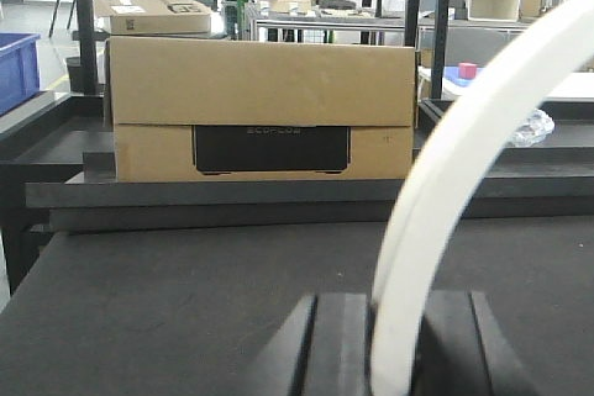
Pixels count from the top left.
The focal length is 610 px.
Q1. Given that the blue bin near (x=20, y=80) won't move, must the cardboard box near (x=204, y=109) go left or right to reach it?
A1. Left.

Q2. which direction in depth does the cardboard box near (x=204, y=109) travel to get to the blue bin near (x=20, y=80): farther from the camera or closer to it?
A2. Farther.

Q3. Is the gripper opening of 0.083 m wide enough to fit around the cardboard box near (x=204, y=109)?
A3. No.

